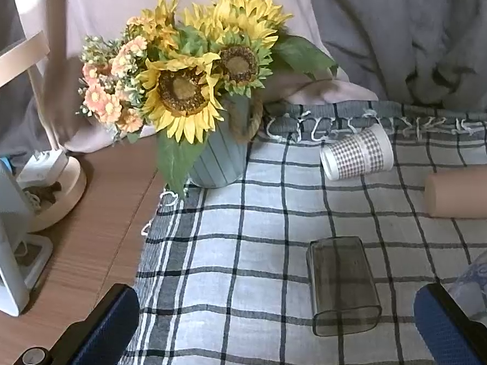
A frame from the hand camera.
If a gripper meant to grasp the leftmost of the pink cup at (466,192) or the checked paper cup at (356,151) in the image slipped onto the other one, which did it end up grasping?
A) the checked paper cup B) the pink cup

B) the pink cup

To get the pink cup at (466,192) sliding away from the checked paper cup at (356,151), which side of it do I hit, right or left, camera view?
A) left B) right

A) left

